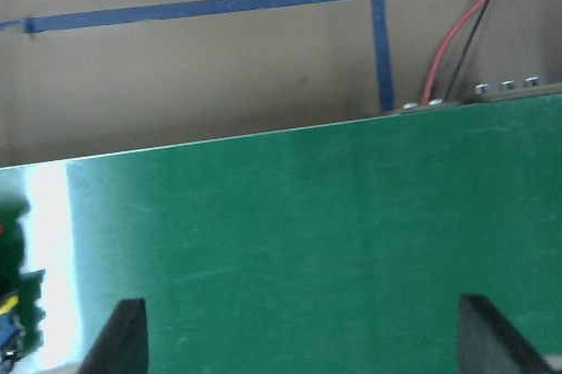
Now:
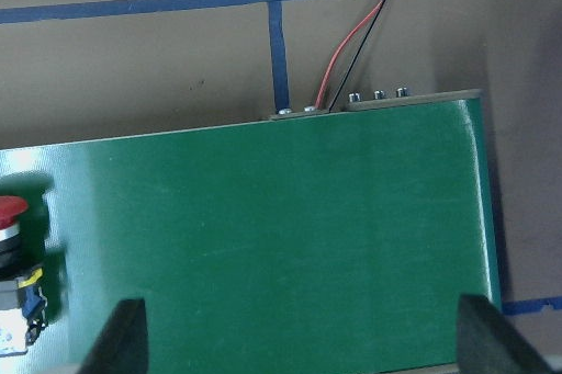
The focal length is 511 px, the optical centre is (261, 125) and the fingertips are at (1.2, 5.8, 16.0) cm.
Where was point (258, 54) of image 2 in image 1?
[361, 50]
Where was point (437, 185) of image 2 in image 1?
out of view
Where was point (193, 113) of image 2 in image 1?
[295, 112]
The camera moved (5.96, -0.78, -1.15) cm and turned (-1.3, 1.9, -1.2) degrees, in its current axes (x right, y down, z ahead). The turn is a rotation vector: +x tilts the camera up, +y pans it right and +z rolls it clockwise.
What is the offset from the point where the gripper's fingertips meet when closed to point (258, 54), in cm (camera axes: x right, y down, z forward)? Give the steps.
Same point in image 1: (361, 50)
Lens distortion: small
Corrected for the turn = (361, 50) rotated by (1.3, -1.9, 1.2) degrees = (345, 41)
Parallax in x = 345 - 258 = 87 px
Pixels from centre = 345 - 261 = 84 px
Depth = (focal length * move right - pixels from centre * move ahead) / parallax = (511 * 5.96 - 84 * (-1.15)) / 87 = (3045.56 - (-96.6)) / 87 = 3142.16 / 87 = 36.1 cm
Right of the camera = (x - centre x) * depth / focal length = (258 - 261) * 36.1 / 511 = -0.2 cm
Down from the camera = (y - centre y) * depth / focal length = (54 - 125) * 36.1 / 511 = -5.0 cm
Offset = (right, down, depth) - fingertips = (-0.2, -5.0, 36.1) - (1.2, 5.8, 16.0) = (-1.4, -10.8, 20.1) cm
Between the fingers? no
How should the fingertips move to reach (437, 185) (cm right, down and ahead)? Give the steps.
Same point in image 1: out of view, so can't triangulate
Estimated depth ~ 29.5 cm
Right of the camera = (x - centre x) * depth / focal length = (437 - 261) * 29.5 / 511 = 10.2 cm
Down from the camera = (y - centre y) * depth / focal length = (185 - 125) * 29.5 / 511 = 3.5 cm
Offset = (right, down, depth) - fingertips = (10.2, 3.5, 29.5) - (1.2, 5.8, 16.0) = (9.0, -2.3, 13.5) cm
Between the fingers? no
